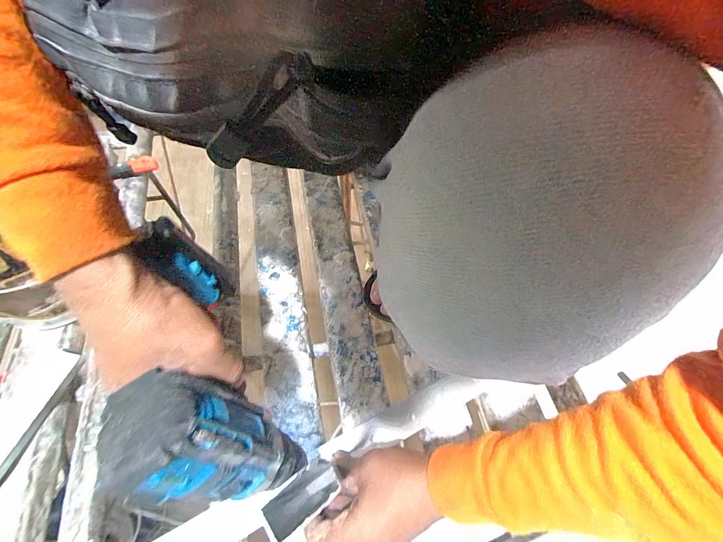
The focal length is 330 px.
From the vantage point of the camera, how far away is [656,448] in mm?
180

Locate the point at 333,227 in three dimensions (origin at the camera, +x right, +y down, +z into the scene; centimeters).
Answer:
(-4.8, -7.5, 56.5)

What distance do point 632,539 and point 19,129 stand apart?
1.321 feet

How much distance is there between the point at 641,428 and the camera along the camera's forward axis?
19.0 cm

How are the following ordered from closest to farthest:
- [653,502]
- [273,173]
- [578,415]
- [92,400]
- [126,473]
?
[126,473] → [653,502] → [578,415] → [92,400] → [273,173]

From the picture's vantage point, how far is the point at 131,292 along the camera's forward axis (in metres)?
0.195

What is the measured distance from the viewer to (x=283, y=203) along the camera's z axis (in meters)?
0.588

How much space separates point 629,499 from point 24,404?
0.617 metres

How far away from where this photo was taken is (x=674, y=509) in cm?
16.9

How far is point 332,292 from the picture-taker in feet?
1.641

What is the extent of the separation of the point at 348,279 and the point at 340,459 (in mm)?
252

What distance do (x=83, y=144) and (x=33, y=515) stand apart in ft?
1.461

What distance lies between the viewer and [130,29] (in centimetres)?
15.7

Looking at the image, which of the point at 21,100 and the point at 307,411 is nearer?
the point at 21,100

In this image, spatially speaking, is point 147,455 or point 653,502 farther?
point 653,502

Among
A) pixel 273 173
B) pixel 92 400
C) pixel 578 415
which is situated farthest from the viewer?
pixel 273 173

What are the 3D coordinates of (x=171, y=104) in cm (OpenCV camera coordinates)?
(-9.3, -8.1, 16.0)

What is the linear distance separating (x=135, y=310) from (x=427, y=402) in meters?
0.336

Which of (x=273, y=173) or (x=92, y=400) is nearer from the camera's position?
(x=92, y=400)

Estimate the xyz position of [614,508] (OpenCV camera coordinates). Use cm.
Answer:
(14.7, 13.8, 19.0)

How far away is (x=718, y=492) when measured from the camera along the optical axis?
15.7cm

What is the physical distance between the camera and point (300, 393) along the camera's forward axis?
0.430 meters

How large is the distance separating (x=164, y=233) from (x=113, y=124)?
0.269 ft
